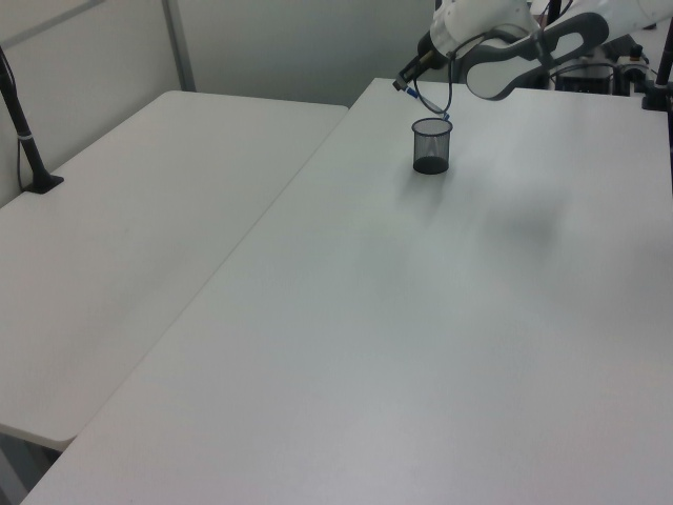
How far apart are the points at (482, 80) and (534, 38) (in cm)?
11.2
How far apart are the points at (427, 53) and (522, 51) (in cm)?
24.9
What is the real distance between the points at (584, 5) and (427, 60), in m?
0.35
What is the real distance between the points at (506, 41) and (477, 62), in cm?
6.3
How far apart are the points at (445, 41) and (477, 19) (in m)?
0.09
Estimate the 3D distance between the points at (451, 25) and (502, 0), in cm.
11.5
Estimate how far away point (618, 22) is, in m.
0.97
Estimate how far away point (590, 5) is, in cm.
97.7
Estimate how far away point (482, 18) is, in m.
1.13
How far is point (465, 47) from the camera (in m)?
1.20
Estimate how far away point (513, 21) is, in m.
1.13
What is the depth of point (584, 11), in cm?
98.2
